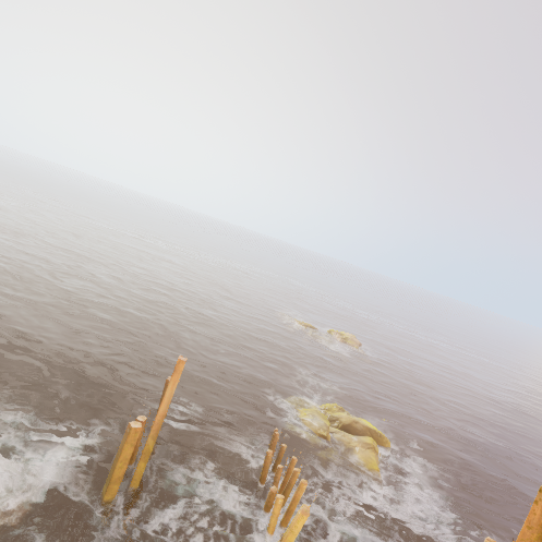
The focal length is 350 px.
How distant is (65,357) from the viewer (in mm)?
20887

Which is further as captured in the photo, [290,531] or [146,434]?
[146,434]

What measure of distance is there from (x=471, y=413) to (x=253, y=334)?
81.0 ft

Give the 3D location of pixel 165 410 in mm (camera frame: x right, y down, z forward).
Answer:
(-3828, 5007, 12369)

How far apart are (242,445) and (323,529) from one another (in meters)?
5.45

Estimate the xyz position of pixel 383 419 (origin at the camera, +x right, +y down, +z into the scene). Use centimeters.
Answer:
(897, 1203, 2929)

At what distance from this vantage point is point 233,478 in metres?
16.4

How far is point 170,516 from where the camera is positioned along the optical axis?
43.1 feet

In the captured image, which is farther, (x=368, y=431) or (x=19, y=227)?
(x=19, y=227)

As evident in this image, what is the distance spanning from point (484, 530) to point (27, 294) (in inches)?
1363

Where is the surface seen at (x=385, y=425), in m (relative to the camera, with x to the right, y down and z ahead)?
(8.80, 12.09, 28.19)

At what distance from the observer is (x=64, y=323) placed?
992 inches

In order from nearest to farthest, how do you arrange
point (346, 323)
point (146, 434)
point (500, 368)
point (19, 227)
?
point (146, 434)
point (19, 227)
point (346, 323)
point (500, 368)

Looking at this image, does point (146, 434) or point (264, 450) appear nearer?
point (146, 434)

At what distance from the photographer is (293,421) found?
22484mm

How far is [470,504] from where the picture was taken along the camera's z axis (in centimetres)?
2176

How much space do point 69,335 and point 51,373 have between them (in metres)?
5.41

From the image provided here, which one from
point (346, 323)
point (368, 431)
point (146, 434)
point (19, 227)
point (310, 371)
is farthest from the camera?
point (346, 323)

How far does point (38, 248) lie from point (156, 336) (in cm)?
2579

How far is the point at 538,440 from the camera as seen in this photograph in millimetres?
38538

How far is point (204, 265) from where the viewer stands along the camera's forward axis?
75881mm

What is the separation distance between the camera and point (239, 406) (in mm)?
22878

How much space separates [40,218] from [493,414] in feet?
251
